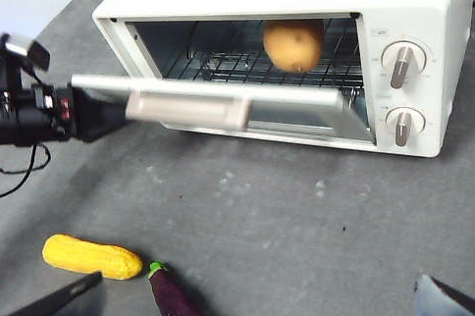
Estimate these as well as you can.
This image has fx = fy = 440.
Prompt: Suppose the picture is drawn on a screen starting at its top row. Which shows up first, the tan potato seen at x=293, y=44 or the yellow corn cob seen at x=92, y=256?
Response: The tan potato.

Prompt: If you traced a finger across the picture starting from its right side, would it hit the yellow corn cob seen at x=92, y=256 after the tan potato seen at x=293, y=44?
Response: Yes.

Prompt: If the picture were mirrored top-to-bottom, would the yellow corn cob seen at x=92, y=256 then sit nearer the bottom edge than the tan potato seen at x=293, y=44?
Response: No.

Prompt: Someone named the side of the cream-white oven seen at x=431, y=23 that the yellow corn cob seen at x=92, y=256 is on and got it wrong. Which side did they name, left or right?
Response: Right.

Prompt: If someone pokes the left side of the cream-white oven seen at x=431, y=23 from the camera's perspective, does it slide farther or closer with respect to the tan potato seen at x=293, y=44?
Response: Farther.

